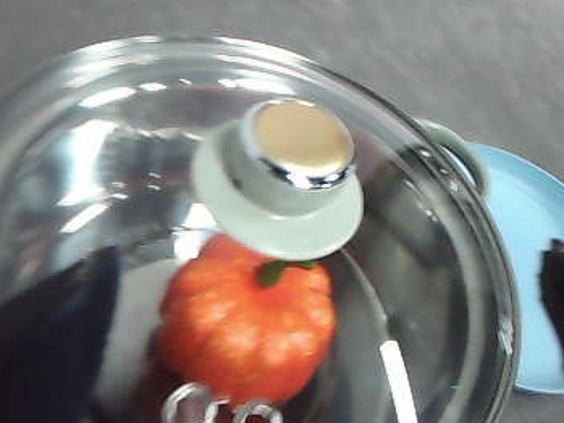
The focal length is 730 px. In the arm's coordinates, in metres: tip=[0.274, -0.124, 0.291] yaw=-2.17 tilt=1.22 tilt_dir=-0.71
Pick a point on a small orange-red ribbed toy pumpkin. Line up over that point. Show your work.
Small orange-red ribbed toy pumpkin: pixel (246, 322)
Where the gripper would land: below the picture
Gap right in the picture ≈ 0.014 m
Gap up in the picture ≈ 0.103 m
Picture right, in the arm's axes = (cos(yaw), sin(yaw)) = (cos(-2.17), sin(-2.17)) = (-0.564, -0.826)
Picture up, in the arm's axes = (-sin(yaw), cos(yaw)) = (0.826, -0.564)
Move = gap right × picture right + gap up × picture up = 0.014 × (-0.564, -0.826) + 0.103 × (0.826, -0.564) = (0.077, -0.070) m
Target = tip + move = (0.274, -0.124) + (0.077, -0.070) = (0.351, -0.194) m
Distance to move = √(0.077² + (-0.070)²) = 0.104 m
Already lined up (within 0.02 m)? 0.104 ≥ 0.02, so no
